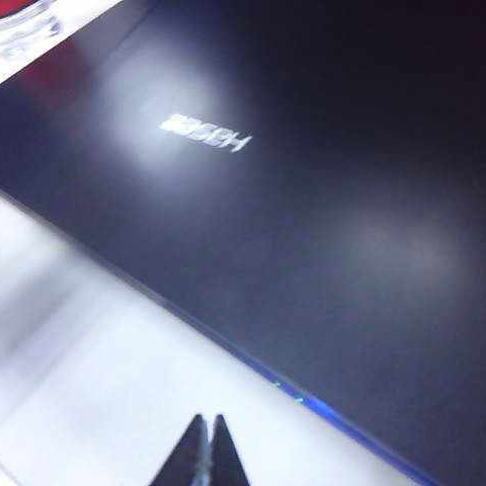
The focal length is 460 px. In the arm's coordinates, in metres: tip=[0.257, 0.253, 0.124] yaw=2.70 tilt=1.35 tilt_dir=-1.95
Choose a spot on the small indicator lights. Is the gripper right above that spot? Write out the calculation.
Small indicator lights: pixel (277, 384)
Going straight down, the gripper lands at: (248, 476)
Gap right in the picture ≈ 0.007 m
Gap up in the picture ≈ 0.028 m
Picture right, in the arm's axes = (cos(yaw), sin(yaw)) = (cos(2.70), sin(2.70)) = (-0.904, 0.427)
Picture up, in the arm's axes = (-sin(yaw), cos(yaw)) = (-0.427, -0.904)
Move = gap right · picture right + gap up · picture up = 0.007 · (-0.904, 0.427) + 0.028 · (-0.427, -0.904) = (-0.018, -0.022) m
Target = tip + move = (0.257, 0.253) + (-0.018, -0.022) = (0.239, 0.231) m
Length of the move = √((-0.018)² + (-0.022)²) = 0.028 m
Lined up (within 0.02 m)? 0.028 ≥ 0.02, so no
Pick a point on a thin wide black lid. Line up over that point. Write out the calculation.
Thin wide black lid: pixel (327, 182)
Going straight down, the gripper lands at: (248, 476)
Gap right in the picture ≈ 0.031 m
Gap up in the picture ≈ 0.103 m
Picture right, in the arm's axes = (cos(yaw), sin(yaw)) = (cos(2.70), sin(2.70)) = (-0.904, 0.427)
Picture up, in the arm's axes = (-sin(yaw), cos(yaw)) = (-0.427, -0.904)
Move = gap right · picture right + gap up · picture up = 0.031 · (-0.904, 0.427) + 0.103 · (-0.427, -0.904) = (-0.072, -0.080) m
Target = tip + move = (0.257, 0.253) + (-0.072, -0.080) = (0.185, 0.173) m
Length of the move = √((-0.072)² + (-0.080)²) = 0.108 m
Lined up already (within 0.02 m)? 0.108 ≥ 0.02, so no
